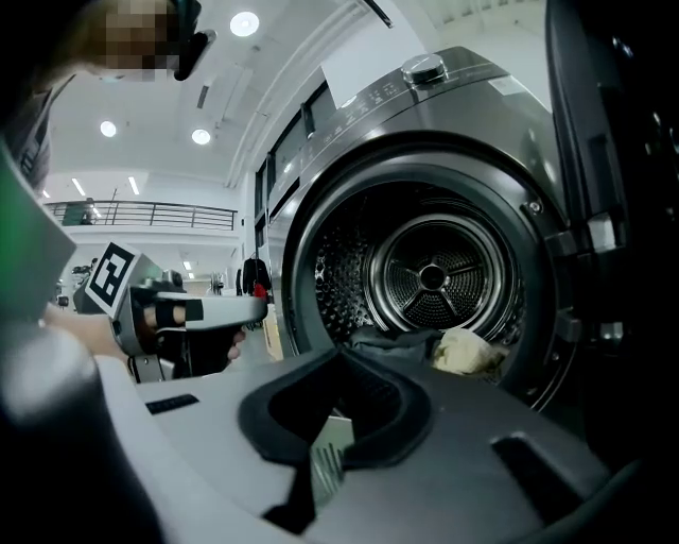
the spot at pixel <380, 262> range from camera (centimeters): 70.3
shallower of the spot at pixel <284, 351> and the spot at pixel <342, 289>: spot at pixel <284, 351>
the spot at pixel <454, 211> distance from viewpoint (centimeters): 48.1
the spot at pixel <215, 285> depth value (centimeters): 351.8
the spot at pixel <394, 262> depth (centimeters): 68.3
